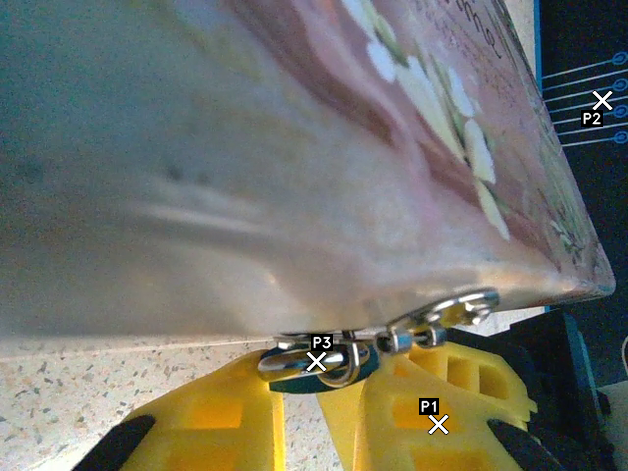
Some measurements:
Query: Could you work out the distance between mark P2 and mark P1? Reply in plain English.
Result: From mark P2 to mark P1 it is 686 millimeters.
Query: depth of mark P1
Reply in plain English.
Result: Seen from the camera, mark P1 lies at a depth of 62 millimeters.
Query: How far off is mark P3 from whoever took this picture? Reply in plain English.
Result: Judging by eye, mark P3 is 76 millimeters from the camera.
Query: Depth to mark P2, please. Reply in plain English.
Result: Relative to the camera, mark P2 sits at a depth of 562 millimeters.
